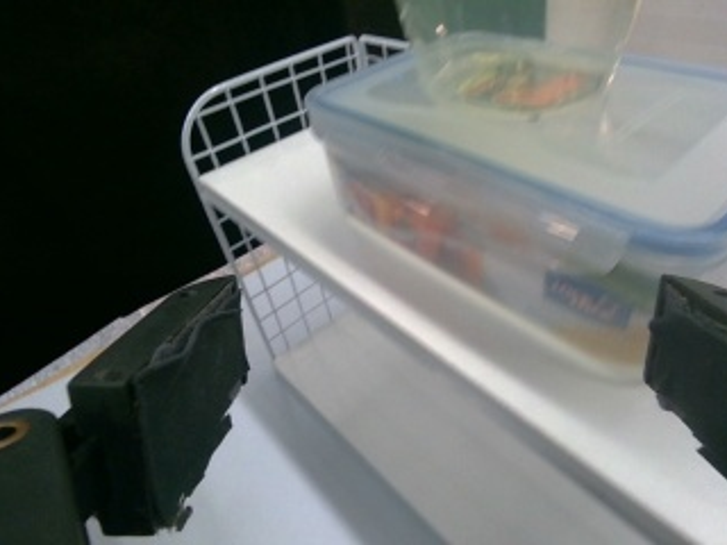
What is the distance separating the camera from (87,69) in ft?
3.452

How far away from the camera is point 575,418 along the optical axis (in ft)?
0.526

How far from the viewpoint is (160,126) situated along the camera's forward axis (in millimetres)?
1182

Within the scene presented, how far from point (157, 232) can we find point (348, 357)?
3.235 ft

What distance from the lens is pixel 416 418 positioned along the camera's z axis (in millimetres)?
383

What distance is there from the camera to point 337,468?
0.380 meters

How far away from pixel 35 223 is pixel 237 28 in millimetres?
628

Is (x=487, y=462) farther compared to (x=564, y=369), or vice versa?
(x=487, y=462)

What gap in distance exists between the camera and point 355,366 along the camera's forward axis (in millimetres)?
434

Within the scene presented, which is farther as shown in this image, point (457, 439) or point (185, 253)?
point (185, 253)

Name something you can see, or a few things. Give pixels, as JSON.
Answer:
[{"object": "clear container", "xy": [560, 216]}]

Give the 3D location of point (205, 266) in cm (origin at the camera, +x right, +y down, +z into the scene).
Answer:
(-42.6, -1.5, 137.8)

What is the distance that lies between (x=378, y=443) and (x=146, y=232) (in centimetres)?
106.5

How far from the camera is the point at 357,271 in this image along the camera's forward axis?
0.240 m

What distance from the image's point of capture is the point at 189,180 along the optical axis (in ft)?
4.172

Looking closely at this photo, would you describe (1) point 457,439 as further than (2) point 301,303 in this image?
No

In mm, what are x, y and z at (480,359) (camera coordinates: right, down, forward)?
(45, 34, 187)

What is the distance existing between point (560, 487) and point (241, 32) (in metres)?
1.203
